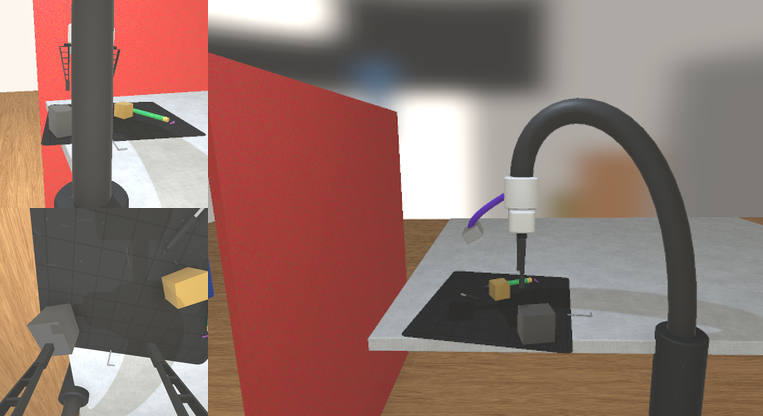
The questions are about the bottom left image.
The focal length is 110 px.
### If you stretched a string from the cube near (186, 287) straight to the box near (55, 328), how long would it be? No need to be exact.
18 centimetres

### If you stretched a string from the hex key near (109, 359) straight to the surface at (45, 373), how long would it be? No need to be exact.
166 centimetres

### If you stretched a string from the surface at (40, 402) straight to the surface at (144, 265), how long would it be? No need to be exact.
266 centimetres

